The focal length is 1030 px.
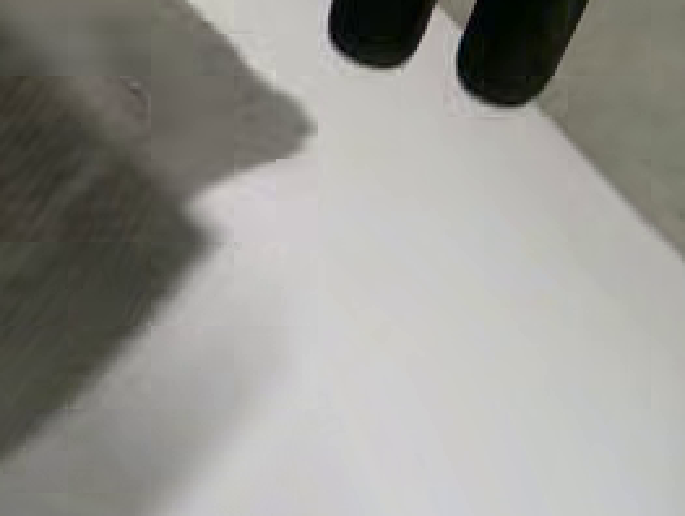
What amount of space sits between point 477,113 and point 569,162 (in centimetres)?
9.5

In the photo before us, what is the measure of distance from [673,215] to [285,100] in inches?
13.99

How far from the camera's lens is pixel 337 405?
317mm

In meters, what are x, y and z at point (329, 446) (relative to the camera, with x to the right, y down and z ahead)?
(-0.005, 0.054, 0.302)

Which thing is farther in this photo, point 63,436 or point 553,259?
point 553,259

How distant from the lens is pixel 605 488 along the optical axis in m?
0.411

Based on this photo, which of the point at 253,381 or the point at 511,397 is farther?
the point at 511,397

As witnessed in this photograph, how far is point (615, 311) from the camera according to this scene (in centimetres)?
54.7

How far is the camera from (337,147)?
17.08 inches

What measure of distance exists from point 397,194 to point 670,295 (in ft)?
0.824

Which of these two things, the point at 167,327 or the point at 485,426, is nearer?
the point at 167,327

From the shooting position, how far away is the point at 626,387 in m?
0.492

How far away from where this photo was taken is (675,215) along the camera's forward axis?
695 mm

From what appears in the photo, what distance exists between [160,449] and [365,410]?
91 mm

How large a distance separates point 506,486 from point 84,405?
0.168m

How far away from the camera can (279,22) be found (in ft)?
1.577

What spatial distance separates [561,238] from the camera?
1.843 ft

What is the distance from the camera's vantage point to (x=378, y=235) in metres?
0.408

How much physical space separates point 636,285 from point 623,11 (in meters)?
0.177

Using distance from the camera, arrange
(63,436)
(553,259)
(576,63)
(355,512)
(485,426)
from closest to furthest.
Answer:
(63,436) → (355,512) → (485,426) → (553,259) → (576,63)

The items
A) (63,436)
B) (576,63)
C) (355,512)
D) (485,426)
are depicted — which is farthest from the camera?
(576,63)

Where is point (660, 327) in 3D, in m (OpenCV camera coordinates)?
(0.163, 0.035, 0.582)

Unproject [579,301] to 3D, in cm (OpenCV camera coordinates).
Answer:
(11.0, 2.0, 52.2)
